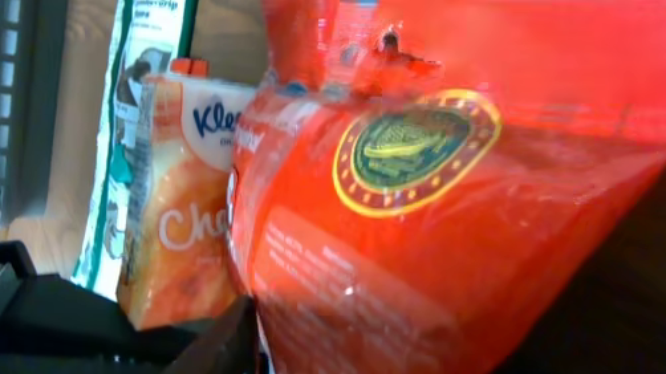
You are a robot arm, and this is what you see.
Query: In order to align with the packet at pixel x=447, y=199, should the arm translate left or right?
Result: right
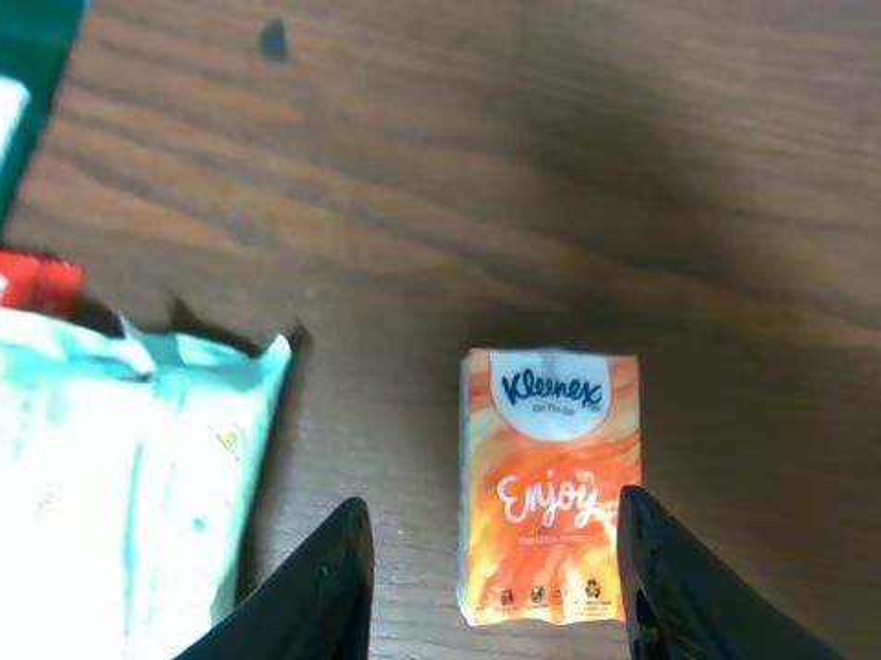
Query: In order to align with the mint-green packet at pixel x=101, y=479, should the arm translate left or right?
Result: left
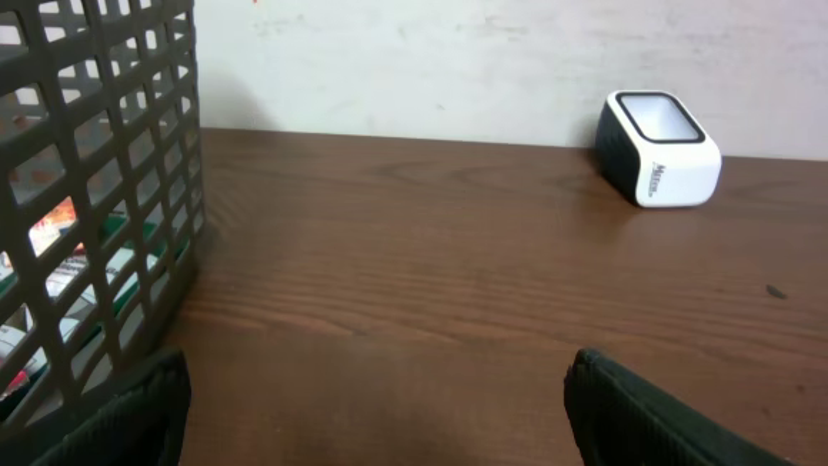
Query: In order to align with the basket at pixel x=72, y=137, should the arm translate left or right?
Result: left
